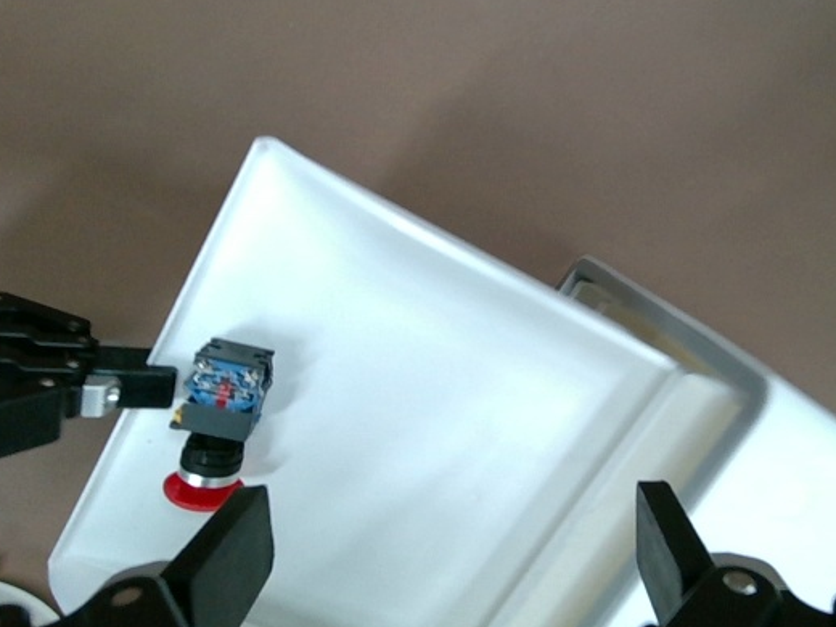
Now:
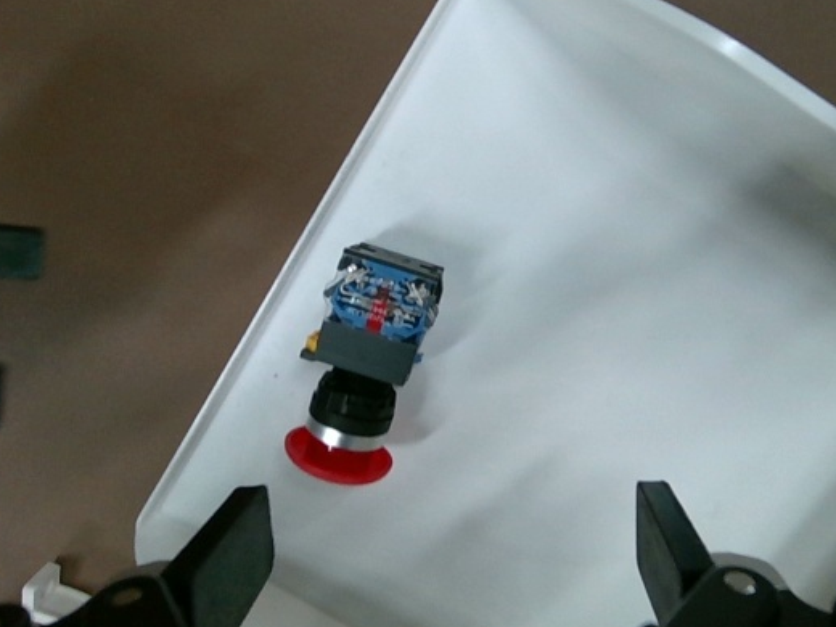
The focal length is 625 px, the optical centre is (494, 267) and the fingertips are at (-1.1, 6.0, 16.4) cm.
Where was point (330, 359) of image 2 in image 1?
[190, 427]
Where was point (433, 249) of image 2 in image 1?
[267, 340]
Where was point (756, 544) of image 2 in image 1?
[504, 515]
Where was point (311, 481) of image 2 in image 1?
[184, 512]
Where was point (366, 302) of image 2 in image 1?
[214, 388]
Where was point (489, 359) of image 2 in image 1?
[318, 410]
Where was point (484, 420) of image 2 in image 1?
[318, 453]
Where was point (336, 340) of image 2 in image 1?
[194, 414]
